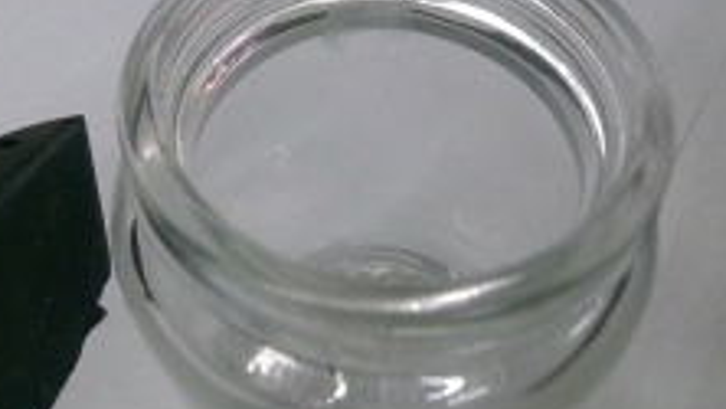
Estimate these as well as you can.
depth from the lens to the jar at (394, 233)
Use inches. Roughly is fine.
7 inches

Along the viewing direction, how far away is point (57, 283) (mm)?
82 millimeters

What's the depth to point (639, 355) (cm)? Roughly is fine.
17 centimeters

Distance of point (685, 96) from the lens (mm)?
221 millimeters

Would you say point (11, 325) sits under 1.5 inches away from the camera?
no

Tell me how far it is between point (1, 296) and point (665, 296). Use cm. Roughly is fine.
16 centimeters

